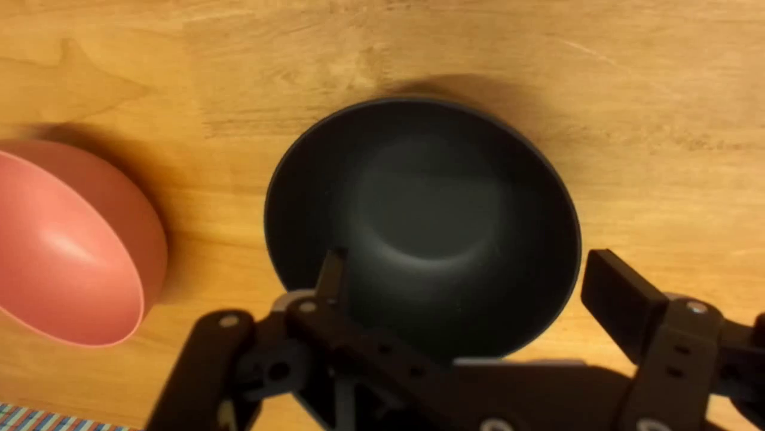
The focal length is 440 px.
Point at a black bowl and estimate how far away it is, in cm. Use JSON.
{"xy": [427, 197], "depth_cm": 28.5}
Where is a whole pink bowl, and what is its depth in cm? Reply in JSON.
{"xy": [66, 239], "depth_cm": 38.5}
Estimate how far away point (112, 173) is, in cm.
31.5
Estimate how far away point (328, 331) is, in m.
0.103
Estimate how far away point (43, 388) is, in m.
0.550
